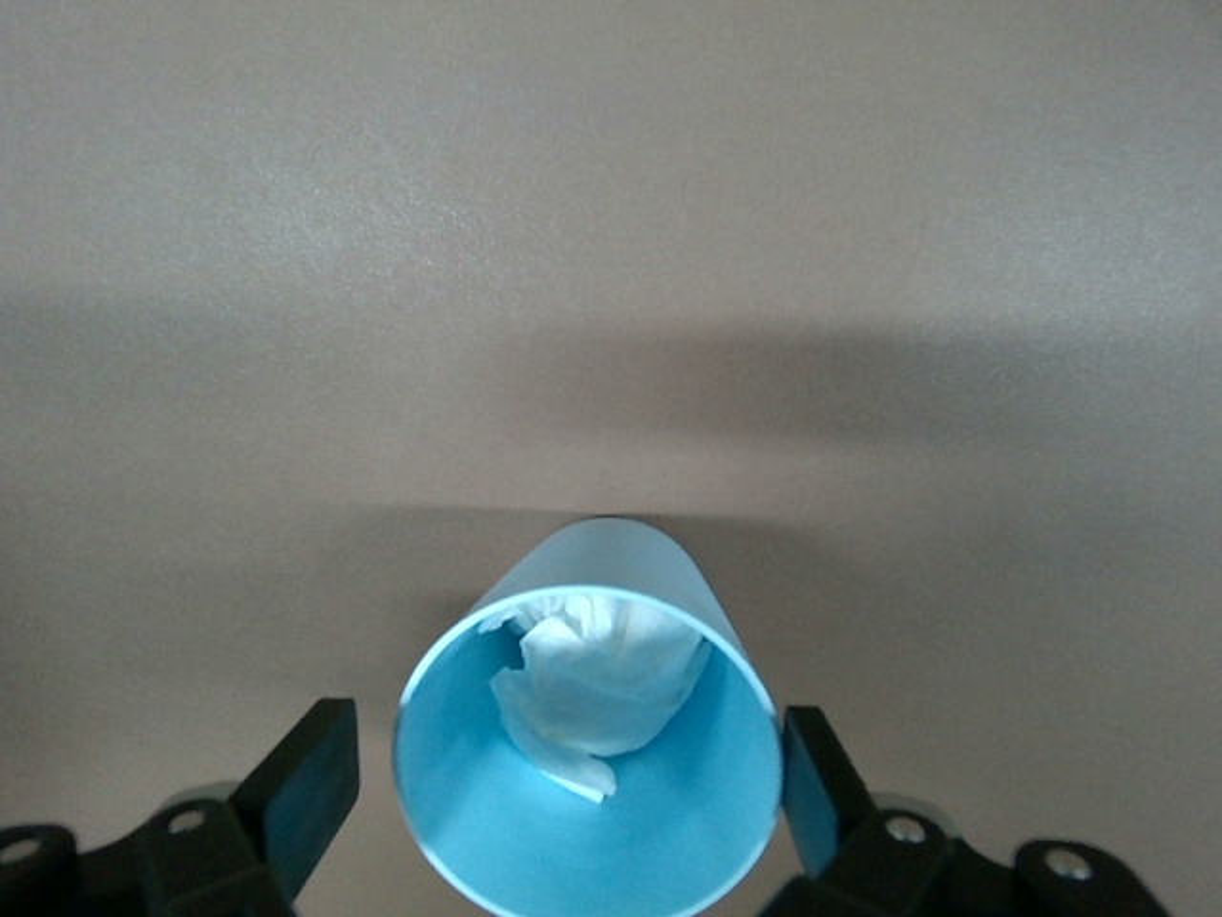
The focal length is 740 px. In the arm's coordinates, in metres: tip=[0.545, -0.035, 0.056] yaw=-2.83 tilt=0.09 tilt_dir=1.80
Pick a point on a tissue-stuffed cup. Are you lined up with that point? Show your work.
Tissue-stuffed cup: pixel (590, 746)
Going straight down, the gripper lands at: (577, 688)
Error right in the picture ≈ 0.003 m
Error up in the picture ≈ -0.016 m
Picture right, in the arm's axes = (cos(yaw), sin(yaw)) = (cos(-2.83), sin(-2.83)) = (-0.952, -0.307)
Picture up, in the arm's axes = (-sin(yaw), cos(yaw)) = (0.307, -0.952)
Move = error right * picture right + error up * picture up = 0.003 * (-0.952, -0.307) + (-0.016) * (0.307, -0.952) = (-0.008, 0.014) m
Target = tip + move = (0.545, -0.035) + (-0.008, 0.014) = (0.537, -0.021) m
Distance to move = sqrt((-0.008)^2 + 0.014^2) = 0.016 m
Lined up (within 0.02 m)? 0.016 < 0.02, so yes
